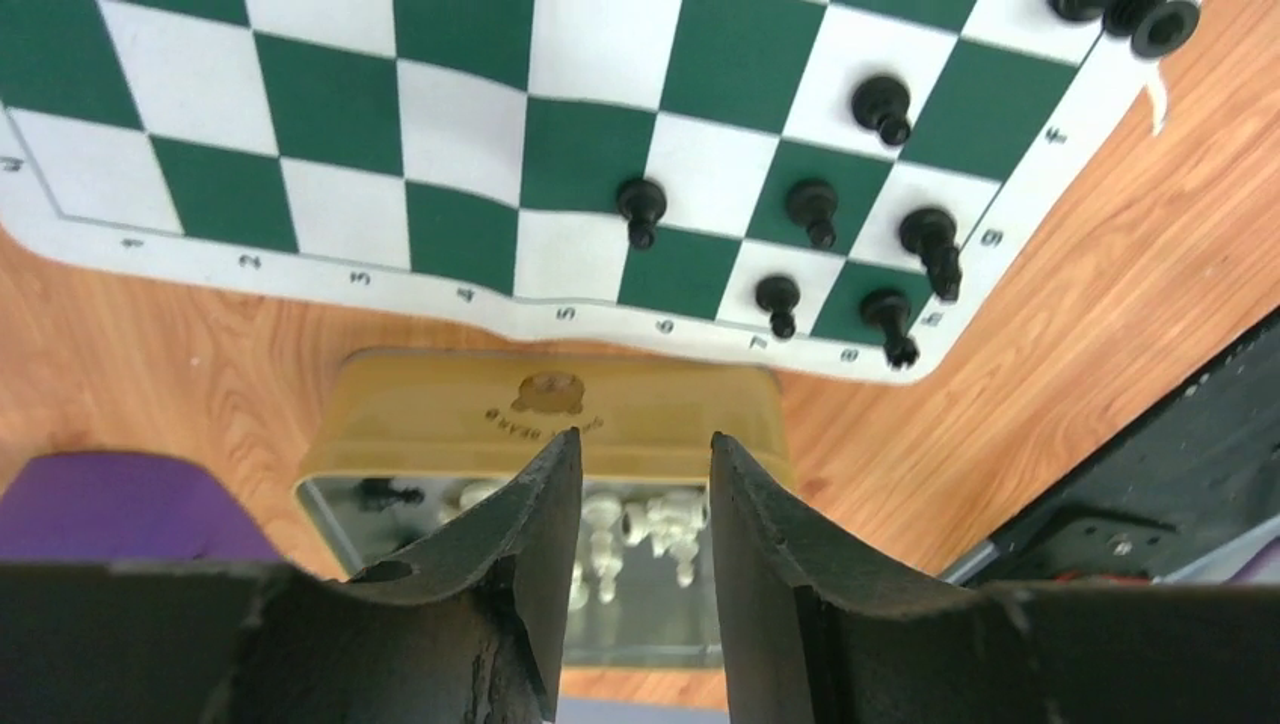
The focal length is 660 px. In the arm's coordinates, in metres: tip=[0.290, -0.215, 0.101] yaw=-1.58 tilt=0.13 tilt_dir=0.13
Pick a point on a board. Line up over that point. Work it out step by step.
Board: pixel (370, 154)
Going straight down, the gripper lands at: (653, 231)
Gap right in the image ≈ -0.086 m
Gap up in the image ≈ 0.025 m
Image right, in the arm's axes = (cos(yaw), sin(yaw)) = (cos(-1.58), sin(-1.58)) = (-0.009, -1.000)
Image up, in the arm's axes = (-sin(yaw), cos(yaw)) = (1.000, -0.009)
Move = gap right × image right + gap up × image up = -0.086 × (-0.009, -1.000) + 0.025 × (1.000, -0.009) = (0.026, 0.086) m
New position = tip + move = (0.290, -0.215) + (0.026, 0.086) = (0.316, -0.129) m
Distance to move = √(0.026² + 0.086²) = 0.090 m
Already lined up (within 0.02 m)? 0.090 ≥ 0.02, so no
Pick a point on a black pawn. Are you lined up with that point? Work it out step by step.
Black pawn: pixel (926, 230)
Going straight down, the gripper lands at: (653, 231)
Gap right in the image ≈ 0.087 m
Gap up in the image ≈ 0.007 m
Image right, in the arm's axes = (cos(yaw), sin(yaw)) = (cos(-1.58), sin(-1.58)) = (-0.009, -1.000)
Image up, in the arm's axes = (-sin(yaw), cos(yaw)) = (1.000, -0.009)
Move = gap right × image right + gap up × image up = 0.087 × (-0.009, -1.000) + 0.007 × (1.000, -0.009) = (0.006, -0.087) m
New position = tip + move = (0.290, -0.215) + (0.006, -0.087) = (0.296, -0.302) m
Distance to move = √(0.006² + (-0.087)²) = 0.087 m
Lined up (within 0.02 m)? 0.087 ≥ 0.02, so no
